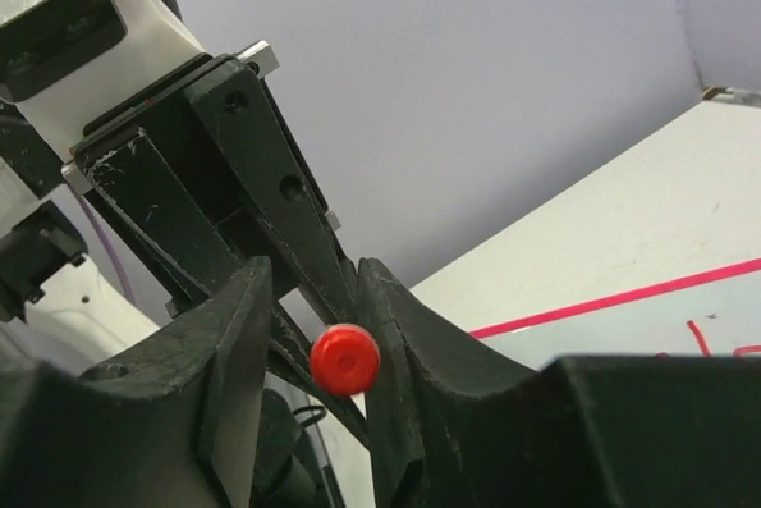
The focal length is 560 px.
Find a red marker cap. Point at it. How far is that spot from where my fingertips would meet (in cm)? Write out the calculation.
Where the fingertips would meet: pixel (313, 268), depth: about 14.9 cm
Red marker cap: pixel (345, 357), depth: about 9.4 cm
Forward = object depth - fingertip depth = 9.4 - 14.9 = -5.5 cm
Right of the fingertips: about 0.7 cm
Down from the fingertips: about 0.8 cm
Total distance = sqrt(forward^2 + right^2 + down^2) = sqrt((-5.5)^2 + 0.7^2 + 0.8^2) = 5.6 cm
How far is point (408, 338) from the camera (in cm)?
8.9
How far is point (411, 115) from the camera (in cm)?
75.9
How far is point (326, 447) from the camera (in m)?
0.590
